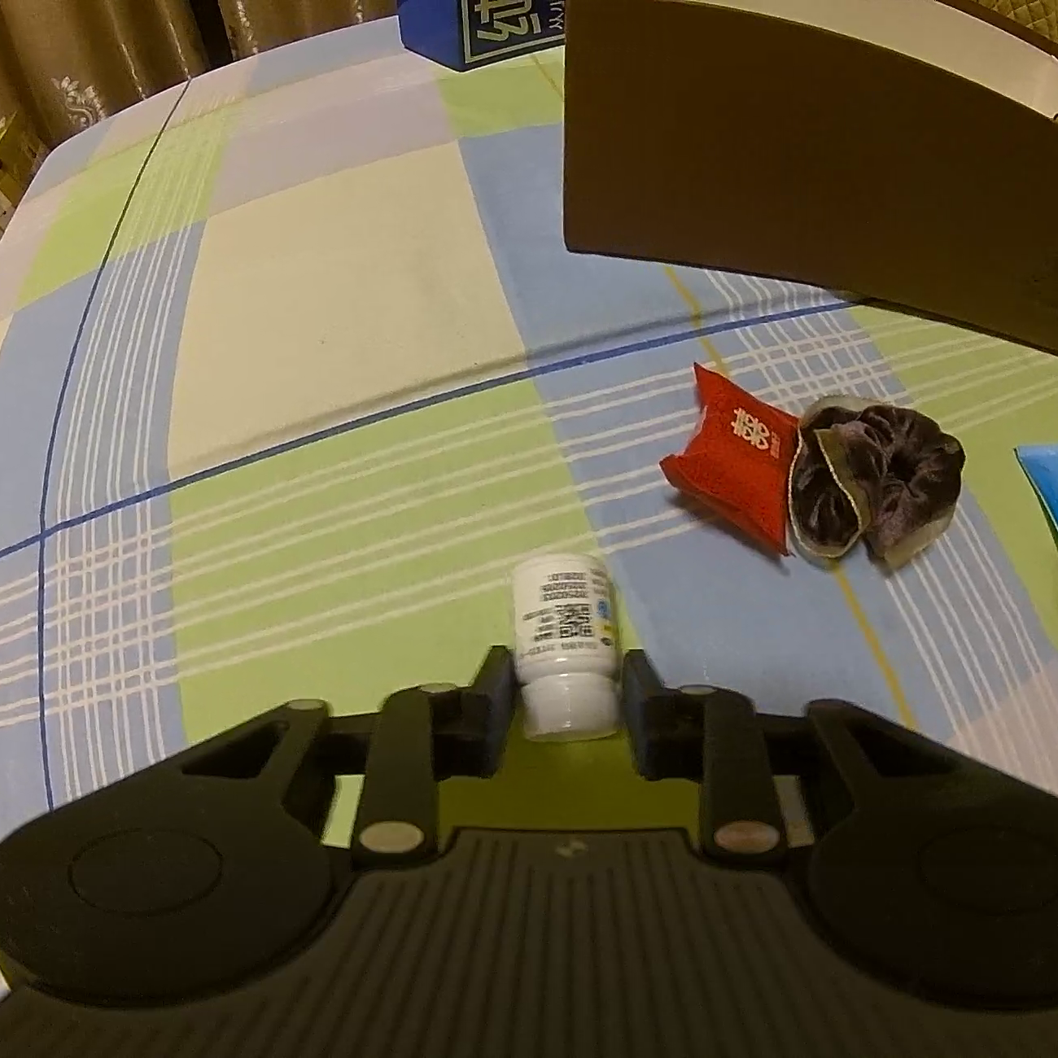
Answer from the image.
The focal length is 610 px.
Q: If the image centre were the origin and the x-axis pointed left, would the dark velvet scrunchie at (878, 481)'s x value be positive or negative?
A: Negative
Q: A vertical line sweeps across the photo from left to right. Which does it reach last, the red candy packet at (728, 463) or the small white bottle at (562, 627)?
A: The red candy packet
